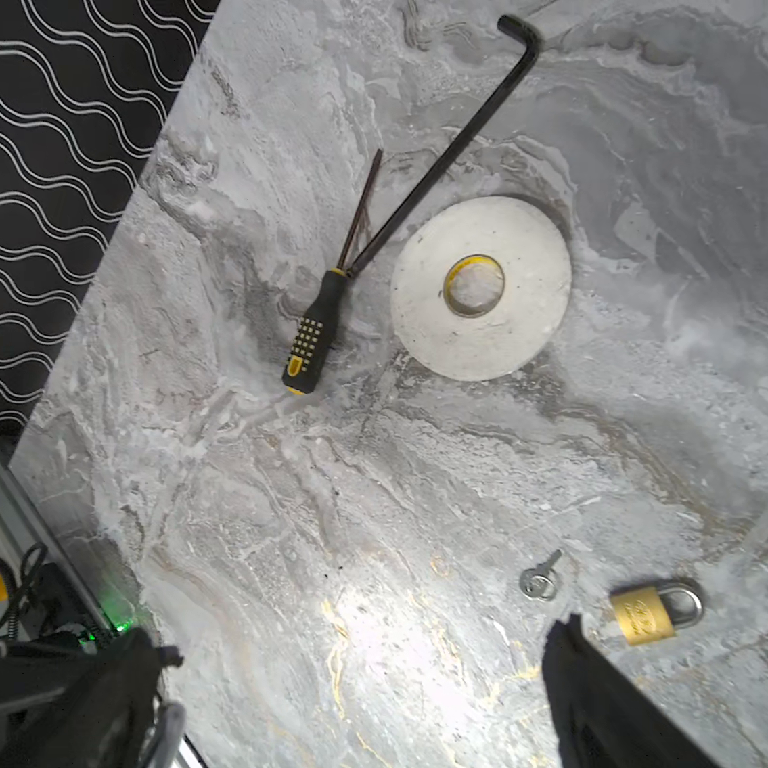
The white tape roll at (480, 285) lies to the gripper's right.
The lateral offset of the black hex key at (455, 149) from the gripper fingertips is eight centimetres right.
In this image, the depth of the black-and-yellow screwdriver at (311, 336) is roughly thirty-four centimetres.
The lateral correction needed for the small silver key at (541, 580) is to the right.
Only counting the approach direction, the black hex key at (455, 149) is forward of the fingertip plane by thirty-one centimetres.
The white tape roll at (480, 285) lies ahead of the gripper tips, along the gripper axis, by twenty-five centimetres.
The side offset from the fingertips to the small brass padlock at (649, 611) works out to sixteen centimetres right.
